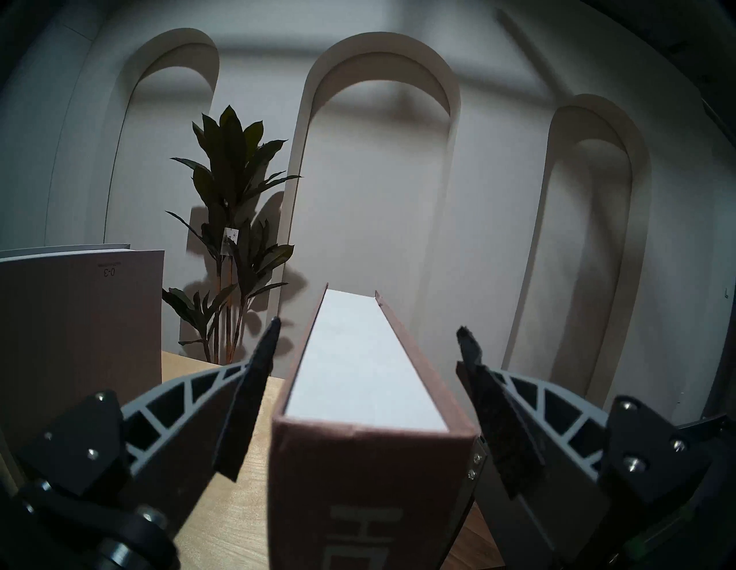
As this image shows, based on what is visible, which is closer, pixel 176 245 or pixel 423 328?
pixel 423 328

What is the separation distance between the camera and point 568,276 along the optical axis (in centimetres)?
158.4

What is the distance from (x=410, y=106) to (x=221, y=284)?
1.403m

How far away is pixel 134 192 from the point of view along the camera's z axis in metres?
1.552

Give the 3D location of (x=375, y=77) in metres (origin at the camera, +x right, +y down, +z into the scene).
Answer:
(0.065, -1.191, 1.466)

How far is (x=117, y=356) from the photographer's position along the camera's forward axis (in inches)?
7.45

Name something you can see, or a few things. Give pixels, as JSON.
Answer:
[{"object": "brown book", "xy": [366, 370]}]

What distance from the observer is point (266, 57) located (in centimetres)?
128.2

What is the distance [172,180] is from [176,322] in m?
0.860

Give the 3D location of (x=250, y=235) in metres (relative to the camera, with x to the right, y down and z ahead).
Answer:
(-0.545, -0.246, 1.319)

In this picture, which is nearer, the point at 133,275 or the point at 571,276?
the point at 133,275

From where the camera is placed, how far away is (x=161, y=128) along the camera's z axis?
1.503m

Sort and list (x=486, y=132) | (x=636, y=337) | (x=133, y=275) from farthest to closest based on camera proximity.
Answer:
(x=636, y=337), (x=486, y=132), (x=133, y=275)

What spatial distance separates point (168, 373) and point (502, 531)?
58.6 cm

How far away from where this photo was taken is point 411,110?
148.6 centimetres

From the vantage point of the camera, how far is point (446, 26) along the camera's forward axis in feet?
4.081

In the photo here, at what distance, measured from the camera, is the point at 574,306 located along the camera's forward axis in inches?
63.14

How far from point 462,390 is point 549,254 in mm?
948
